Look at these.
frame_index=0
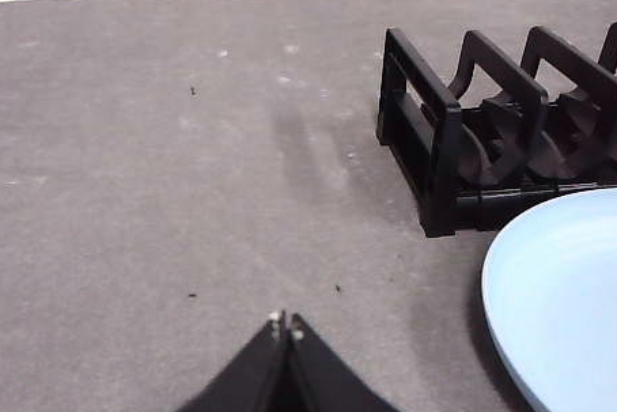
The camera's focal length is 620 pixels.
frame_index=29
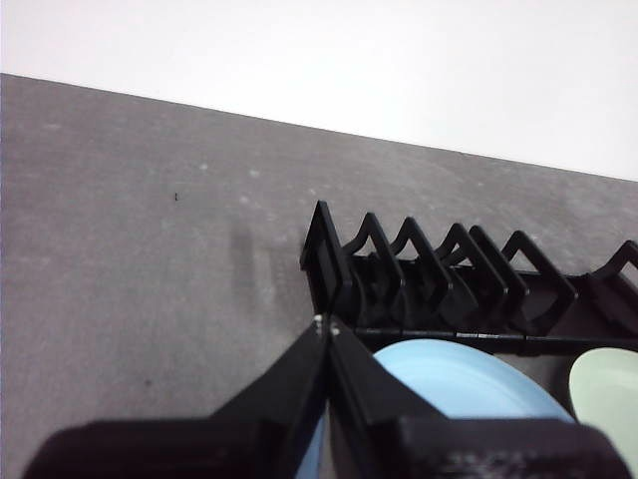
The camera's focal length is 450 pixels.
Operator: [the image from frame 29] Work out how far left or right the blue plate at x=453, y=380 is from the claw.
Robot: right by 11 centimeters
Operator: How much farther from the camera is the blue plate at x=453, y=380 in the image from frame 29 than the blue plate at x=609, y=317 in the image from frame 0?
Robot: 10 centimeters
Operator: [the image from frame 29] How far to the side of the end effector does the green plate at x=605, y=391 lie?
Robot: right by 27 centimeters
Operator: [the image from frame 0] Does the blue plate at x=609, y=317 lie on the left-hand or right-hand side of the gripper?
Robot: right
